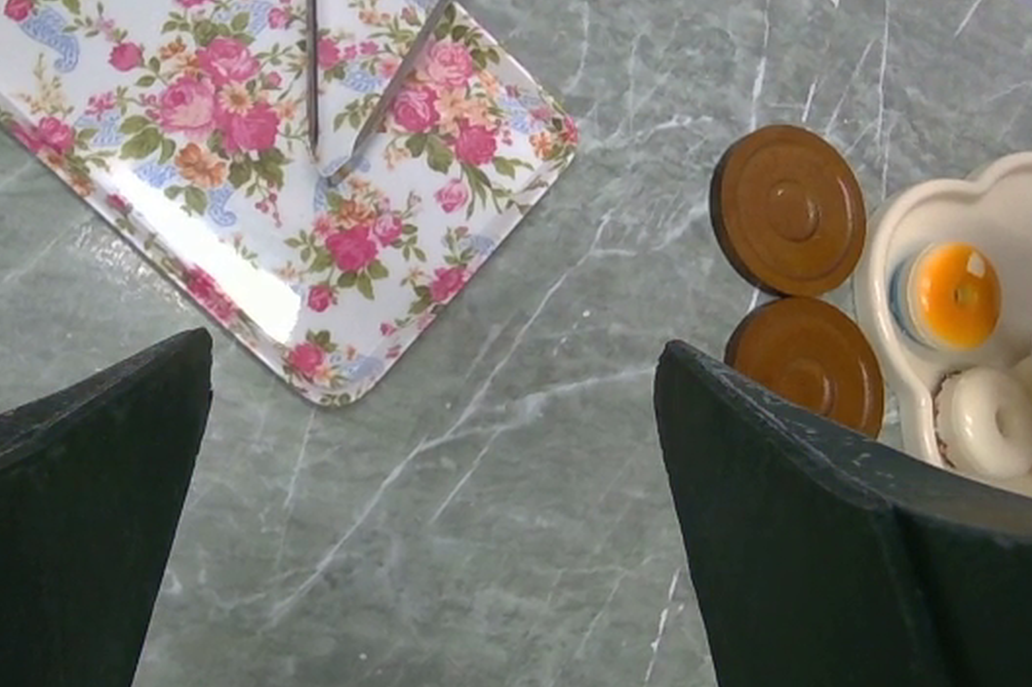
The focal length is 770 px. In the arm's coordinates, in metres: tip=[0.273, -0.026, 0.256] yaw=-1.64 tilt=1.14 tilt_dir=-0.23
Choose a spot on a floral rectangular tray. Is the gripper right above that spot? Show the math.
Floral rectangular tray: at (233, 82)
Spot straight below the gripper: (292, 406)
Gap right in the picture ≈ -0.041 m
Gap up in the picture ≈ 0.163 m
Picture right, in the arm's axes = (cos(yaw), sin(yaw)) = (cos(-1.64), sin(-1.64)) = (-0.069, -0.998)
Picture up, in the arm's axes = (-sin(yaw), cos(yaw)) = (0.998, -0.069)
Move = gap right × picture right + gap up × picture up = -0.041 × (-0.069, -0.998) + 0.163 × (0.998, -0.069) = (0.166, 0.030) m
Target = tip + move = (0.273, -0.026) + (0.166, 0.030) = (0.439, 0.004) m
Distance to move = √(0.166² + 0.030²) = 0.169 m
Lined up (within 0.02 m)? 0.169 ≥ 0.02, so no
